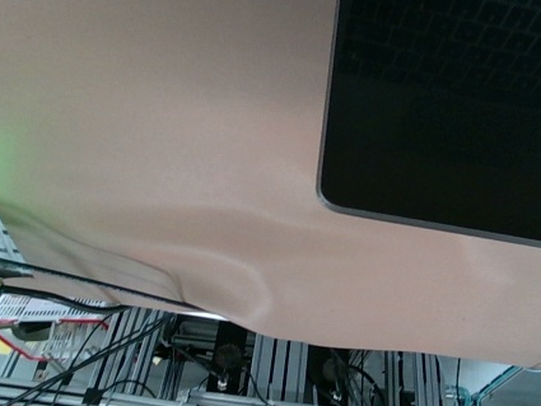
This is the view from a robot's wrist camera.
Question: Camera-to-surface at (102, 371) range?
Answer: The surface at (102, 371) sits about 1244 millimetres away.

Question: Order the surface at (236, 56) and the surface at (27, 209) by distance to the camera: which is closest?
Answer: That would be the surface at (236, 56).

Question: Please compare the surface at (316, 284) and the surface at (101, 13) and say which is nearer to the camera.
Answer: The surface at (101, 13).

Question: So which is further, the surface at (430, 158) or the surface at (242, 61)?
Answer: The farther one is the surface at (242, 61).

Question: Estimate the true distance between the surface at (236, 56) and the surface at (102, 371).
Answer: The distance is about 1090 millimetres.

